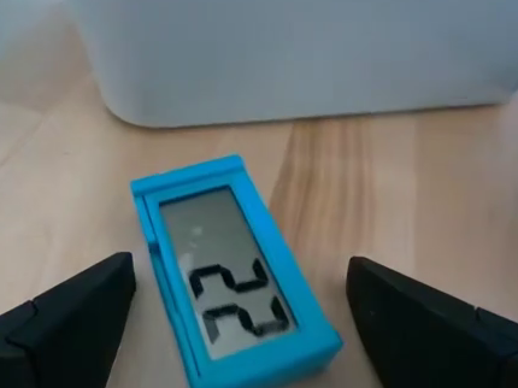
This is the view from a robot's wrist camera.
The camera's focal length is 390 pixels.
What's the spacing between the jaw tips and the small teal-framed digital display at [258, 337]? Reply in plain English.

Straight-line range from the fingertips to the small teal-framed digital display at [258, 337]: 0.025 m.

